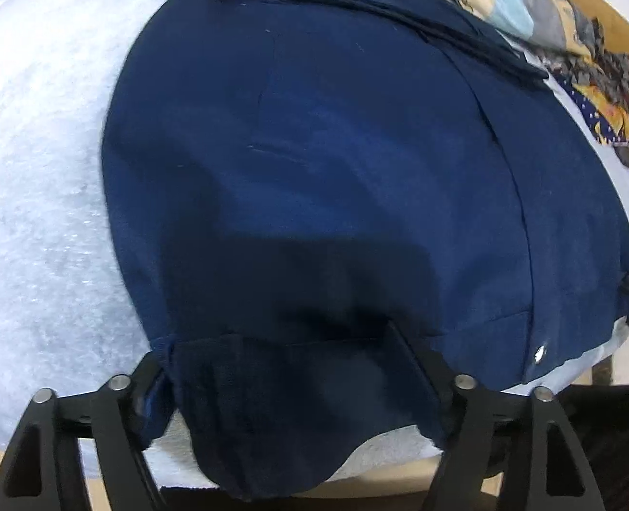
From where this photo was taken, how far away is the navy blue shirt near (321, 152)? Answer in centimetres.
12.0 cm.
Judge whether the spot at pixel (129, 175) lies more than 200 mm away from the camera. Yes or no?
No.
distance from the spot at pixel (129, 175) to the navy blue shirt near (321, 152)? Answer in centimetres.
7.9 cm.
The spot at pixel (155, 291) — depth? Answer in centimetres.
8.7 cm.
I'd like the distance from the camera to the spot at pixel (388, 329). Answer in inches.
3.9 in.
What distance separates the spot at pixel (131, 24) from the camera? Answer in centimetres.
13.9 cm.
